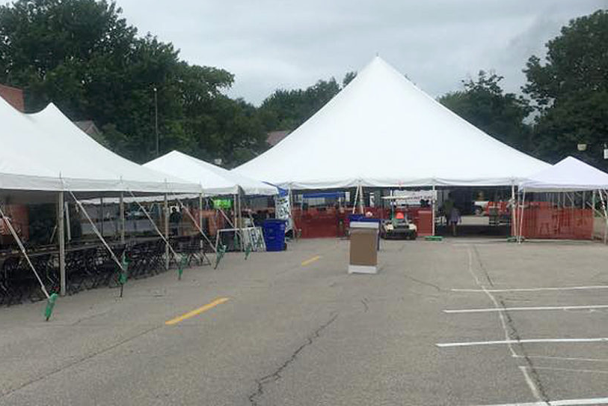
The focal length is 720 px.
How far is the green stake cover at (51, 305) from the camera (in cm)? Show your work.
Opposite edges: (54, 292), (45, 320)
Physical span ≈ 42.3 cm
Span in pixels = √((54 − 45)² + (320 − 292)²) = 29 px
Depth = focal length × physical span / span in pixels = 720 × 42.3 / 29 = 1050.2 cm
